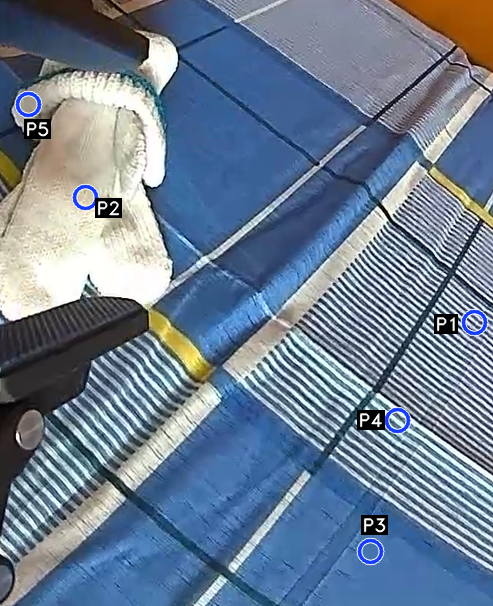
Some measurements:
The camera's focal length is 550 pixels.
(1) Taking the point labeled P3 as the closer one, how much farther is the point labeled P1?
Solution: The point labeled P1 sits 5.8 cm further back.
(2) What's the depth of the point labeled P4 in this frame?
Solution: 18.7 cm, roughly.
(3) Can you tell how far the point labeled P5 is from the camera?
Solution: I'd estimate 17.5 cm.
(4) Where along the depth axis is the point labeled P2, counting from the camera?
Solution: Around 16.7 cm.
